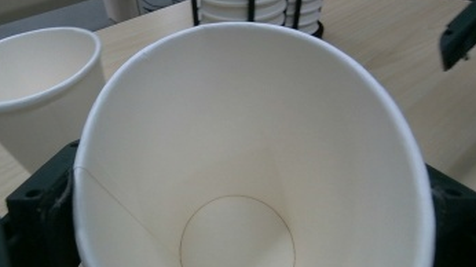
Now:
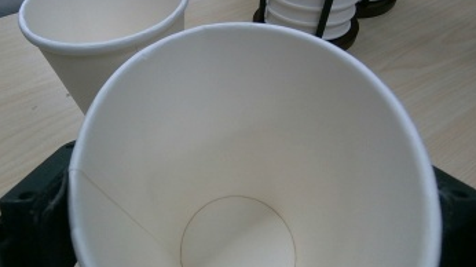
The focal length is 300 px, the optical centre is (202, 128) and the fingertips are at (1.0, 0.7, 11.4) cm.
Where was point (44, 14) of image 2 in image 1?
out of view
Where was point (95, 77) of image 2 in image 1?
[31, 129]
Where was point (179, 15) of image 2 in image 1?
[96, 62]
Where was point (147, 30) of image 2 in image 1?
[70, 79]
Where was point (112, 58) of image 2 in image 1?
[41, 109]
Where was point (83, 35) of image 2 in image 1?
[14, 93]
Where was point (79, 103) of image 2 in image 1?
[18, 158]
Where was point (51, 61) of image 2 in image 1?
out of view
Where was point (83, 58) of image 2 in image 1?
[14, 113]
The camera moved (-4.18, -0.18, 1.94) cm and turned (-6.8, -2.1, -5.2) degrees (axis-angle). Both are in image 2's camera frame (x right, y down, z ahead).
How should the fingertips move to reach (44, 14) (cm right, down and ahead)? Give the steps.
In image 1: out of view, so can't triangulate
Depth by eye: about 16.3 cm
Right of the camera: about -8.7 cm
Down from the camera: about -6.3 cm
Offset = (right, down, depth) - fingertips = (-8.7, -6.3, 16.3) - (1.0, 0.7, 11.4) = (-9.7, -7.0, 4.9) cm
Between the fingers? no
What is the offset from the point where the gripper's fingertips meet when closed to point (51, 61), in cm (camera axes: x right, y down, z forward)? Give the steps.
In image 1: out of view, so can't triangulate
Depth by eye: about 14.3 cm
Right of the camera = (x - centre x) * depth / focal length = (51 - 202) * 14.3 / 300 = -7.2 cm
Down from the camera = (y - centre y) * depth / focal length = (61 - 128) * 14.3 / 300 = -3.2 cm
Offset = (right, down, depth) - fingertips = (-7.2, -3.2, 14.3) - (1.0, 0.7, 11.4) = (-8.2, -3.9, 2.9) cm
Between the fingers? no
